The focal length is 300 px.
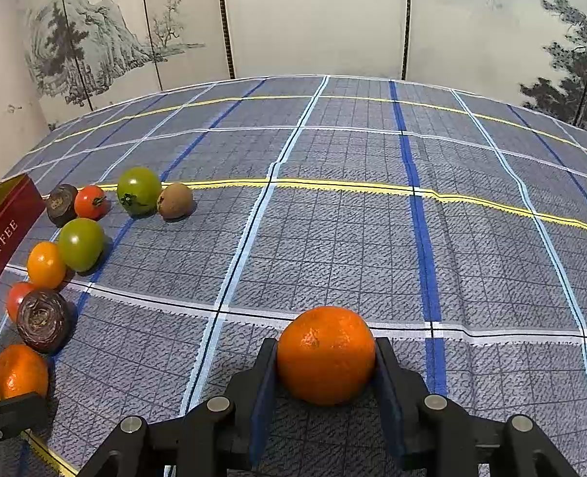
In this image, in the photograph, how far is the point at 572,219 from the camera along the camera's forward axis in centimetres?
16.8

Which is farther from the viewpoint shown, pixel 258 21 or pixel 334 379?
pixel 258 21

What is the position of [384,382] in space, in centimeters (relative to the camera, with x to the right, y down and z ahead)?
(2.9, 4.6, 8.4)

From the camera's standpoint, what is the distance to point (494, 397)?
0.093m

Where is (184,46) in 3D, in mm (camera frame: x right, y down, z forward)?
(-397, -683, 842)

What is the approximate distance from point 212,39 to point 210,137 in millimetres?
716

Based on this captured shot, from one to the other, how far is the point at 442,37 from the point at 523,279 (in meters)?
0.729

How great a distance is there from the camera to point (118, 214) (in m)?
0.220

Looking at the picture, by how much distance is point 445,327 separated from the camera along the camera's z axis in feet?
0.401

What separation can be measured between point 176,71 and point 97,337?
1.123 meters

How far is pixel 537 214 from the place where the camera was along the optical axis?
174 mm

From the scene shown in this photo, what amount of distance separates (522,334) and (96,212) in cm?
31.0

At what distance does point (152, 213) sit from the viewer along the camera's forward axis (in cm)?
21.2

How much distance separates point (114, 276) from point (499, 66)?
0.857 m

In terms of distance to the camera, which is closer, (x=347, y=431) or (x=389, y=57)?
(x=347, y=431)

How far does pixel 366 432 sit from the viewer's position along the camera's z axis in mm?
95

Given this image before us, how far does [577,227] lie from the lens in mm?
161

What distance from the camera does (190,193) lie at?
0.652ft

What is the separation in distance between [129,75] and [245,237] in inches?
52.98

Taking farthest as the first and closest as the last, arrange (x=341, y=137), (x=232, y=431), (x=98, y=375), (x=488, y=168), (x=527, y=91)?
(x=527, y=91) > (x=341, y=137) > (x=488, y=168) > (x=98, y=375) > (x=232, y=431)

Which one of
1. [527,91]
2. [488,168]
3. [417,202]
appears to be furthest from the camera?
[527,91]

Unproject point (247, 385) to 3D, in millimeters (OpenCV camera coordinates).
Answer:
(-15, 45, 84)

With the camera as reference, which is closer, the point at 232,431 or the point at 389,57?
the point at 232,431
